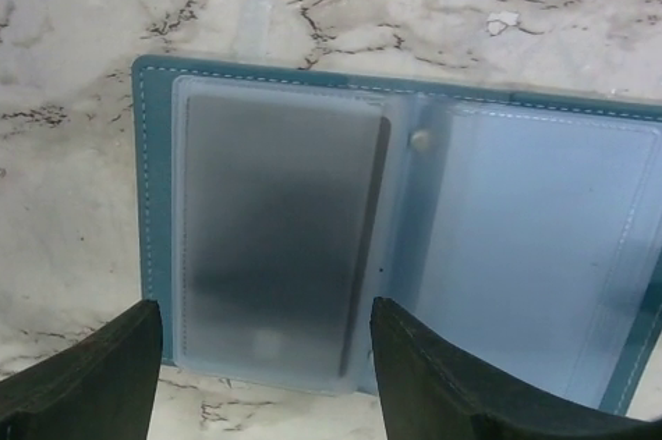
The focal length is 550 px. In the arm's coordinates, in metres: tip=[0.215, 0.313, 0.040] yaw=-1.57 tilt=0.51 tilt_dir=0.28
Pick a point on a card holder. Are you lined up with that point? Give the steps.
Card holder: pixel (531, 224)
Spot straight below the gripper: (274, 285)
Error right in the image ≈ 0.071 m
Error up in the image ≈ 0.022 m
Image right, in the arm's axes = (cos(yaw), sin(yaw)) = (cos(-1.57), sin(-1.57)) = (0.001, -1.000)
Image up, in the arm's axes = (-sin(yaw), cos(yaw)) = (1.000, 0.001)
Move = error right * image right + error up * image up = 0.071 * (0.001, -1.000) + 0.022 * (1.000, 0.001) = (0.022, -0.071) m
New position = tip + move = (0.215, 0.313) + (0.022, -0.071) = (0.237, 0.242) m
Distance to move = sqrt(0.022^2 + (-0.071)^2) = 0.074 m
Lined up (within 0.02 m)? 0.074 >= 0.02, so no
